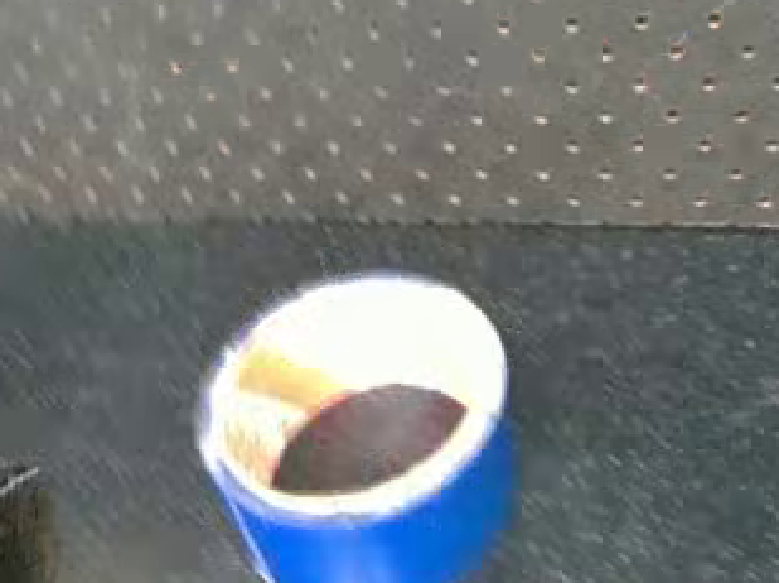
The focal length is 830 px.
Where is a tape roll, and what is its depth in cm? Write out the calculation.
Location: (366, 546)
Opposite edges: (203, 457), (507, 434)
Size in pixels = sqrt((507 - 203)^2 + (457 - 434)^2) = 305 px
Physical size: about 8.3 cm
Depth = focal length * physical size / size in pixels = 830 * 8.3 / 305 = 22.6 cm
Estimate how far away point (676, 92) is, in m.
0.313
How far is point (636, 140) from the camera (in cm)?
32.7
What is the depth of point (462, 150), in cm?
34.6
